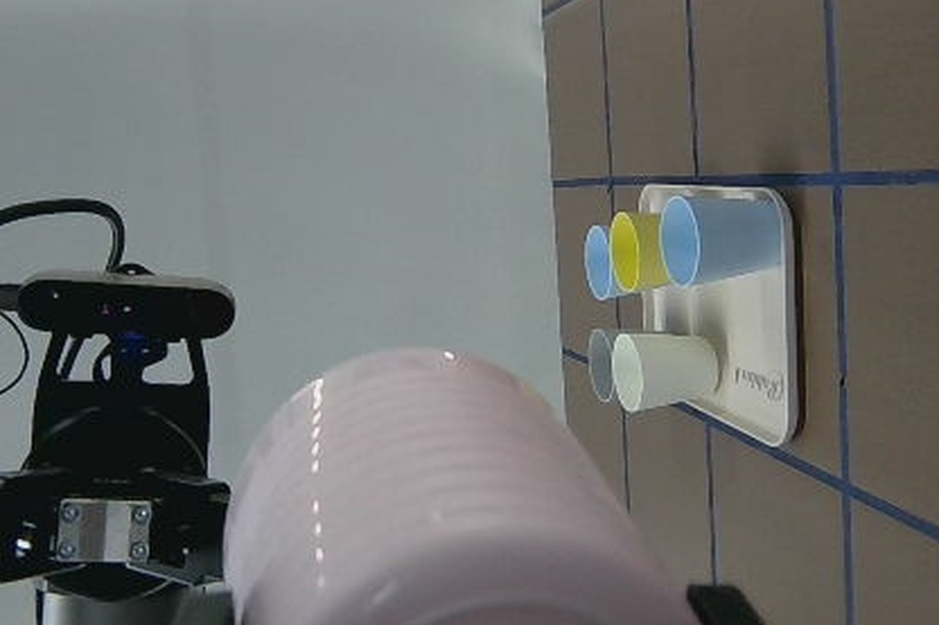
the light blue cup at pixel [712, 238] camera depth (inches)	33
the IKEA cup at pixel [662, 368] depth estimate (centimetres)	99
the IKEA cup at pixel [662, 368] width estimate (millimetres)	67
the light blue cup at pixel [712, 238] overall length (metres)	0.09
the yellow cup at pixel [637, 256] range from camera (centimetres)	98
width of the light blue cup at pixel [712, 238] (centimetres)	6
